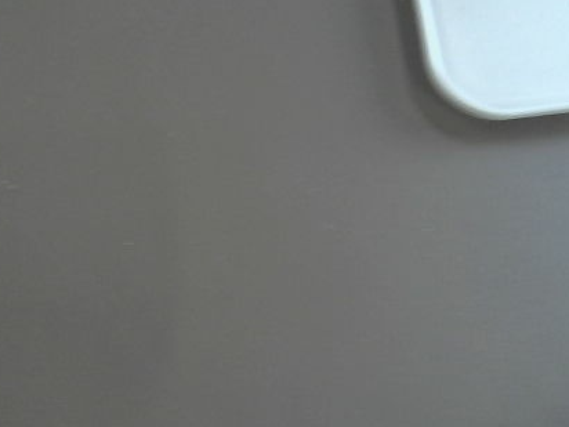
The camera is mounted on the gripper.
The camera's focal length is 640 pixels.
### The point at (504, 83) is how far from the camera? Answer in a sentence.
The distance from the camera to the point at (504, 83) is 0.291 m.

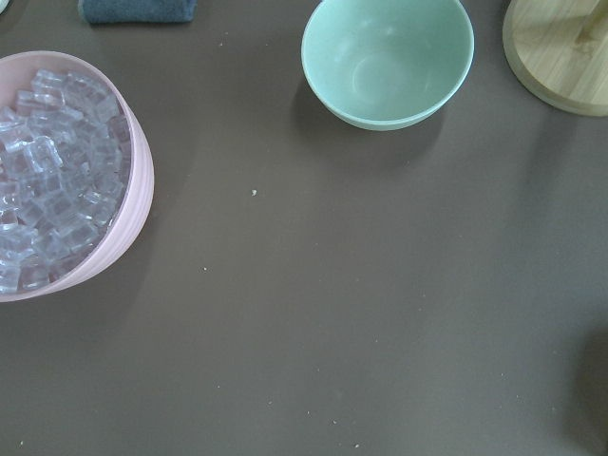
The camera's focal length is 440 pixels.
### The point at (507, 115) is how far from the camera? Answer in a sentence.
The distance from the camera to the point at (507, 115) is 0.382 m.

